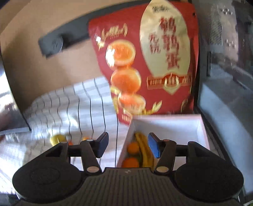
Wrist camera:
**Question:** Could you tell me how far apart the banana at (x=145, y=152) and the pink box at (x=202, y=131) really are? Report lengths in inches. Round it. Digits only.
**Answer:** 6

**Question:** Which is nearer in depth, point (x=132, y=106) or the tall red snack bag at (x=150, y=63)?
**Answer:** tall red snack bag at (x=150, y=63)

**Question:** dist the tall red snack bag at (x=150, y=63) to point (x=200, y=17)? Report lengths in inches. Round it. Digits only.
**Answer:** 8

